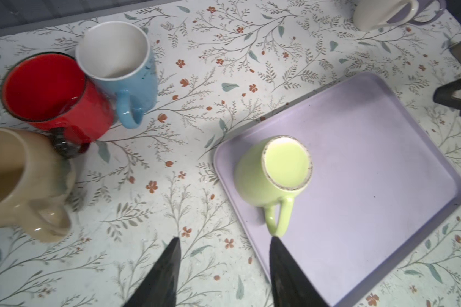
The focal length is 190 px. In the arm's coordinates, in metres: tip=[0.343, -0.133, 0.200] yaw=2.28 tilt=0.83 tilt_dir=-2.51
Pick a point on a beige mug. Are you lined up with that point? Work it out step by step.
Beige mug: pixel (7, 157)
Going straight down, the gripper lands at: (212, 229)
Gap right in the image ≈ -0.249 m
Gap up in the image ≈ 0.080 m
Image right, in the arm's axes = (cos(yaw), sin(yaw)) = (cos(2.28), sin(2.28)) = (-0.651, 0.759)
Image up, in the arm's axes = (-sin(yaw), cos(yaw)) = (-0.759, -0.651)
Move = gap right × image right + gap up × image up = -0.249 × (-0.651, 0.759) + 0.080 × (-0.759, -0.651) = (0.101, -0.241) m
Target = tip + move = (0.343, -0.133) + (0.101, -0.241) = (0.444, -0.374) m
Length of the move = √(0.101² + (-0.241)²) = 0.261 m
Lined up (within 0.02 m)? 0.261 ≥ 0.02, so no
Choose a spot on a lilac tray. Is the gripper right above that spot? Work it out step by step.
Lilac tray: pixel (386, 188)
Going straight down, the gripper lands at: (212, 229)
Gap right in the image ≈ 0.294 m
Gap up in the image ≈ 0.054 m
Image right, in the arm's axes = (cos(yaw), sin(yaw)) = (cos(2.28), sin(2.28)) = (-0.651, 0.759)
Image up, in the arm's axes = (-sin(yaw), cos(yaw)) = (-0.759, -0.651)
Move = gap right × image right + gap up × image up = 0.294 × (-0.651, 0.759) + 0.054 × (-0.759, -0.651) = (-0.232, 0.188) m
Target = tip + move = (0.343, -0.133) + (-0.232, 0.188) = (0.111, 0.055) m
Length of the move = √((-0.232)² + 0.188²) = 0.299 m
Lined up (within 0.02 m)? 0.299 ≥ 0.02, so no
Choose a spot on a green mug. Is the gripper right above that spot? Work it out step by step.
Green mug: pixel (272, 173)
Going straight down, the gripper lands at: (212, 229)
Gap right in the image ≈ 0.058 m
Gap up in the image ≈ 0.053 m
Image right, in the arm's axes = (cos(yaw), sin(yaw)) = (cos(2.28), sin(2.28)) = (-0.651, 0.759)
Image up, in the arm's axes = (-sin(yaw), cos(yaw)) = (-0.759, -0.651)
Move = gap right × image right + gap up × image up = 0.058 × (-0.651, 0.759) + 0.053 × (-0.759, -0.651) = (-0.078, 0.010) m
Target = tip + move = (0.343, -0.133) + (-0.078, 0.010) = (0.265, -0.123) m
Length of the move = √((-0.078)² + 0.010²) = 0.079 m
Lined up (within 0.02 m)? 0.079 ≥ 0.02, so no
